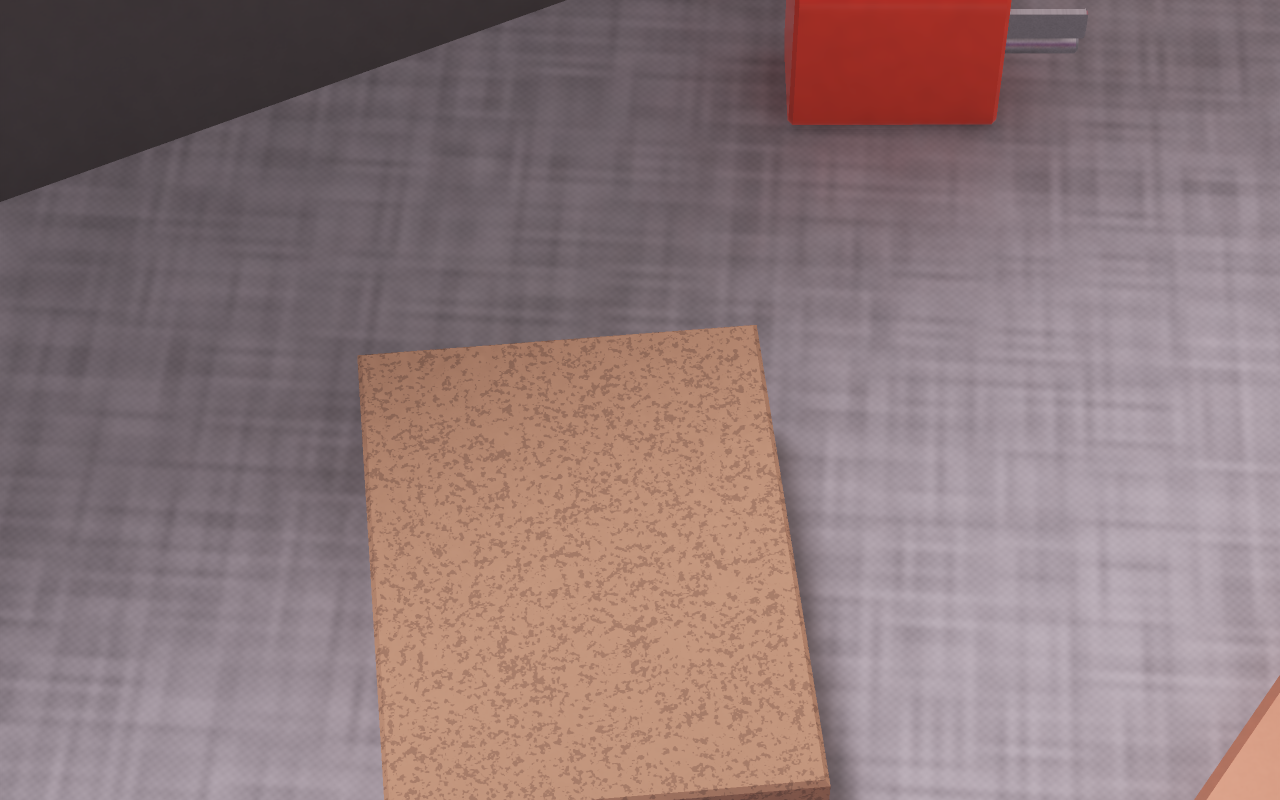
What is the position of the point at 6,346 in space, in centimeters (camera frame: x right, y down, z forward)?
(-11.5, -1.0, 58.7)

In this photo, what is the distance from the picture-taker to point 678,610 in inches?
20.50

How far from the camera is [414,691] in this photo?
0.51 metres

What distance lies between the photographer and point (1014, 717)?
0.54m

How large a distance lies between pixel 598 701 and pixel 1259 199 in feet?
0.59

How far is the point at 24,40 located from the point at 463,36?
93 mm

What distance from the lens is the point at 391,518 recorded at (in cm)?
53.2

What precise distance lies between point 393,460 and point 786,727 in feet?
0.27

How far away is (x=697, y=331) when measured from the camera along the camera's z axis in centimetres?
55.7

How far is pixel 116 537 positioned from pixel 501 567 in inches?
3.01

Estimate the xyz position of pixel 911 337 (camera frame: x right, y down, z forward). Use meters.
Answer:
(0.049, -0.011, 0.589)

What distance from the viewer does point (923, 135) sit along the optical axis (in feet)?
2.03

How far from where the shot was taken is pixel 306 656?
54.5 cm

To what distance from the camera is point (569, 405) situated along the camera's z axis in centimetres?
54.7

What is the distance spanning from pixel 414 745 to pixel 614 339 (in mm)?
88

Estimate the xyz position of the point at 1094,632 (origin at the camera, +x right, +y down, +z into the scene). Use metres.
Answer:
(0.077, 0.039, 0.549)

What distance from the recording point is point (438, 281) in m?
0.60

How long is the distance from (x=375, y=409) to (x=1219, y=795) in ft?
0.50

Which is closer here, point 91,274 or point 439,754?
point 439,754

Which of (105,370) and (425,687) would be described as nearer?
(425,687)
